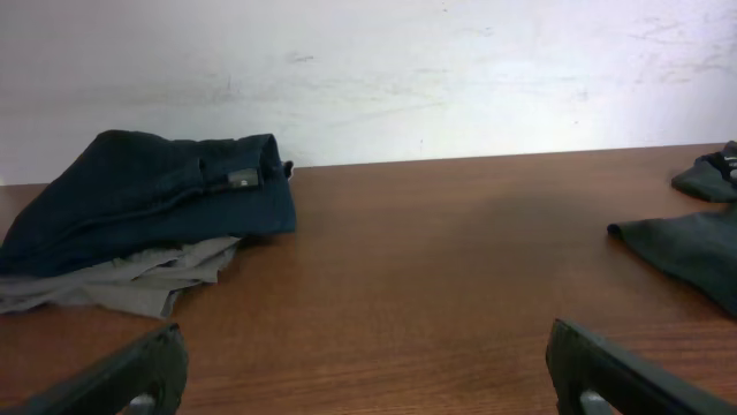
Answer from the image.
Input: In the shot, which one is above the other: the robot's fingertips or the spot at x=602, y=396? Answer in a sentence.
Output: In the shot, the robot's fingertips are above the spot at x=602, y=396.
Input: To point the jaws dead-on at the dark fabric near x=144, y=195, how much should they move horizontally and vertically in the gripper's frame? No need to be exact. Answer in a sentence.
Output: The gripper should go 9 in to the left and 3 in down.
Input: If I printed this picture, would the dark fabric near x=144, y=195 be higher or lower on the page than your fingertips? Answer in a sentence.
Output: In the picture, the dark fabric near x=144, y=195 appears higher than the fingertips.
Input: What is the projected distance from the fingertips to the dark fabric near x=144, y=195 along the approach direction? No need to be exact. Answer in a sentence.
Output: The axial distance from the jaws to the dark fabric near x=144, y=195 is 10 in.
